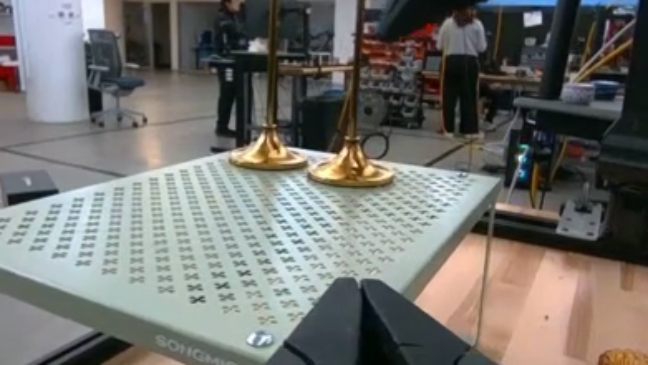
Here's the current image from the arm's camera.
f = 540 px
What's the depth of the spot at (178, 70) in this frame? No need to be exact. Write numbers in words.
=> four hundred ninety-two centimetres
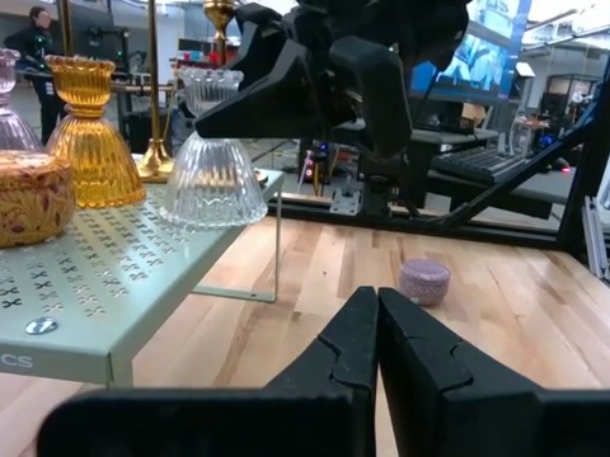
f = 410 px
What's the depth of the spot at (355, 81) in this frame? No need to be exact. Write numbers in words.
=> twenty-one centimetres
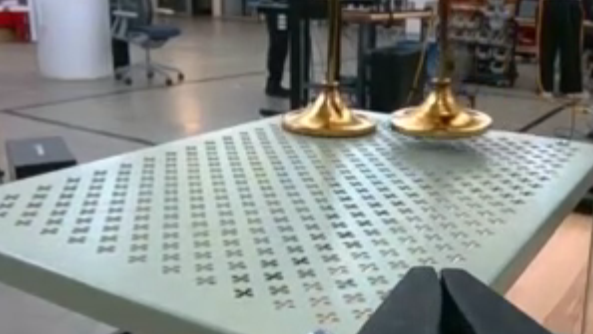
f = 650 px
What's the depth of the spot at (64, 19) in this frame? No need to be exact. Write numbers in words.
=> four hundred forty-one centimetres
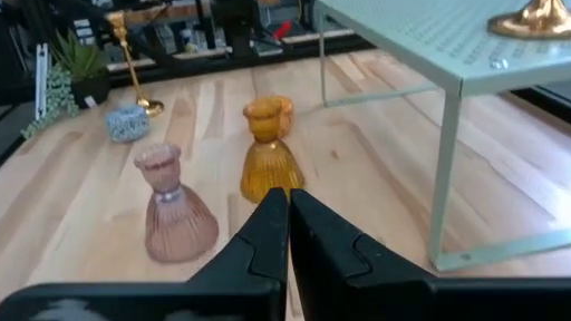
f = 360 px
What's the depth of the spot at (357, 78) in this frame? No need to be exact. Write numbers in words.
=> sixty-three centimetres
